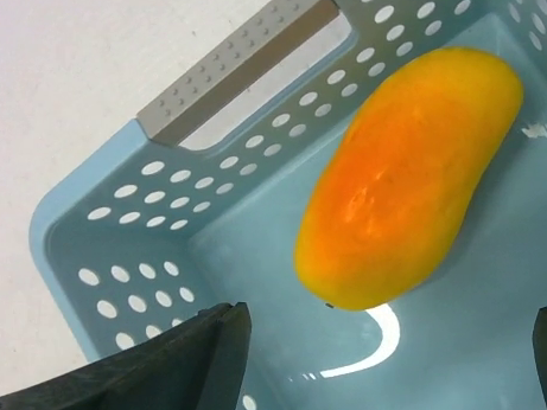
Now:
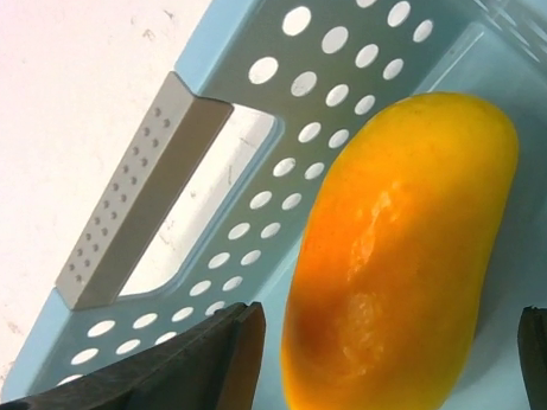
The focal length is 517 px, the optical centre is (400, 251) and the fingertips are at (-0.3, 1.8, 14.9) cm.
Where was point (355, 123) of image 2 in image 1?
[392, 61]
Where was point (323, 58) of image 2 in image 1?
[403, 0]
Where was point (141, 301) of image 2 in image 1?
[189, 156]
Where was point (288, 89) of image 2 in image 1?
[374, 14]
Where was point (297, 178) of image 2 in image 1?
[337, 91]
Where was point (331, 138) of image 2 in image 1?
[373, 66]
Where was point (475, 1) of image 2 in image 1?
out of view
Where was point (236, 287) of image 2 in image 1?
[249, 174]
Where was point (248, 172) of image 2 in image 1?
[313, 71]
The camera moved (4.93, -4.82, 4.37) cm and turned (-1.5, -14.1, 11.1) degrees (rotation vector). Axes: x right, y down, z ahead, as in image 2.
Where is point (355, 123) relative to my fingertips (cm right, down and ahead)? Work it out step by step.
In image 1: (392, 61)
Lens distortion: small
Corrected for the turn = (392, 61) rotated by (1.5, 14.1, -11.1) degrees = (482, 35)
Shift in x = 482 - 355 = 127 px
Pixels from centre = 482 - 400 = 82 px
Depth = (focal length * move right - pixels from centre * move ahead) / shift = (517 * 4.93 - 82 * 4.37) / 127 = (2548.81 - 358.34) / 127 = 2190.47 / 127 = 17.2 cm
Right of the camera = (x - centre x) * depth / focal length = (355 - 400) * 17.2 / 517 = -1.5 cm
Down from the camera = (y - centre y) * depth / focal length = (123 - 251) * 17.2 / 517 = -4.3 cm
From the fingertips = (right, down, depth) - fingertips = (-1.5, -4.3, 17.2) - (-0.3, 1.8, 14.9) = (-1.2, -6.1, 2.3) cm
Between the fingers? no
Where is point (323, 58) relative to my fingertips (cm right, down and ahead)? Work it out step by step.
In image 1: (403, 0)
Lens distortion: small
Corrected for the turn = (403, 0) rotated by (1.5, 14.1, -11.1) degrees = (481, -31)
Shift in x = 481 - 323 = 158 px
Pixels from centre = 481 - 400 = 81 px
Depth = (focal length * move right - pixels from centre * move ahead) / shift = (517 * 4.93 - 81 * 4.37) / 158 = (2548.81 - 353.97) / 158 = 2194.84 / 158 = 13.9 cm
Right of the camera = (x - centre x) * depth / focal length = (323 - 400) * 13.9 / 517 = -2.1 cm
Down from the camera = (y - centre y) * depth / focal length = (58 - 251) * 13.9 / 517 = -5.2 cm
From the fingertips = (right, down, depth) - fingertips = (-2.1, -5.2, 13.9) - (-0.3, 1.8, 14.9) = (-1.8, -7.0, -1.0) cm
Between the fingers? no
